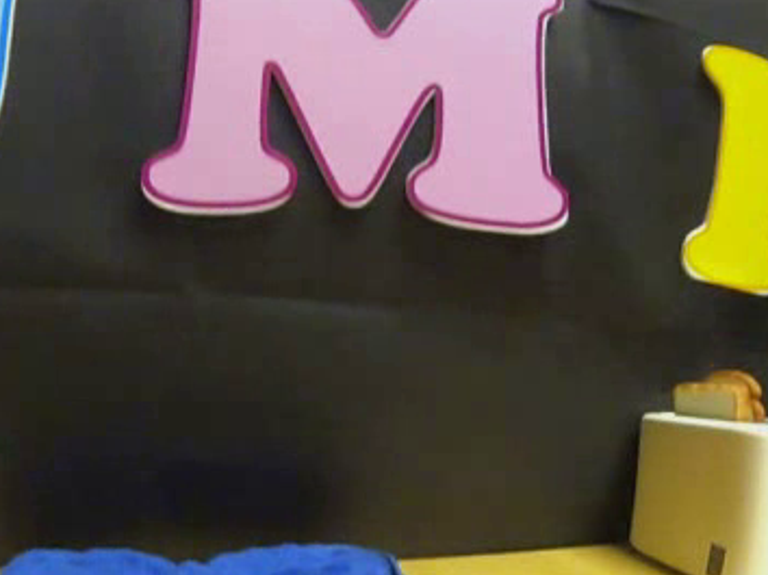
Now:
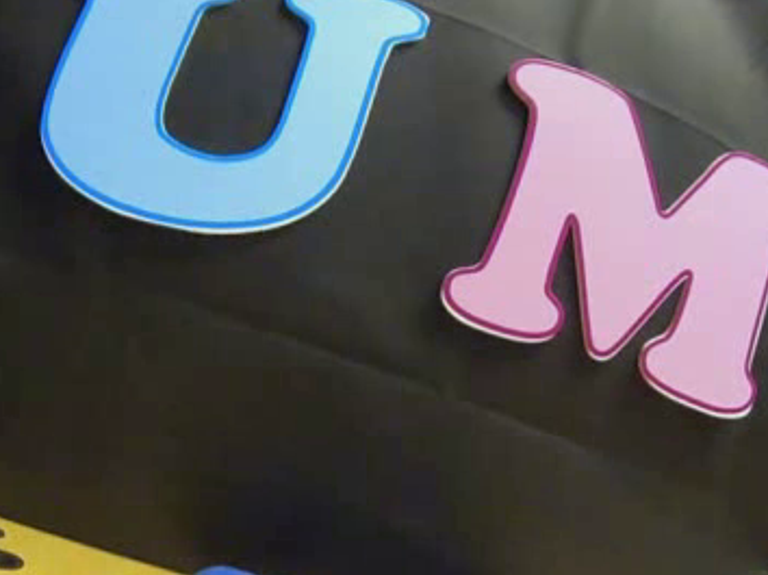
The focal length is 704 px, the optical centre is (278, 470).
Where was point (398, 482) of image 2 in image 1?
[177, 407]
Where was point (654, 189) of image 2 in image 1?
[362, 13]
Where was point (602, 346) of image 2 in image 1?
[353, 190]
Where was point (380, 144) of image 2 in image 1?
[33, 60]
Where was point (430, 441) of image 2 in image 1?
[194, 352]
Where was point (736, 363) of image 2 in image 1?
[531, 170]
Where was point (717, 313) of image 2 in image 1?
[485, 122]
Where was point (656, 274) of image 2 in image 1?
[393, 98]
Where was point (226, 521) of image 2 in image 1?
[19, 501]
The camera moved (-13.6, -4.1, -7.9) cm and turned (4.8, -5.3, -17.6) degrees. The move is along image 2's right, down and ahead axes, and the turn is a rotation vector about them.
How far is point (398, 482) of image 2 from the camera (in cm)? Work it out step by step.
Match in image 1: (177, 407)
Lens distortion: too large to triangulate
Depth ≈ 69.4 cm
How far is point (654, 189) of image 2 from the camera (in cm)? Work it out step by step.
Match in image 1: (362, 13)
Lens distortion: too large to triangulate
Depth ≈ 59.7 cm
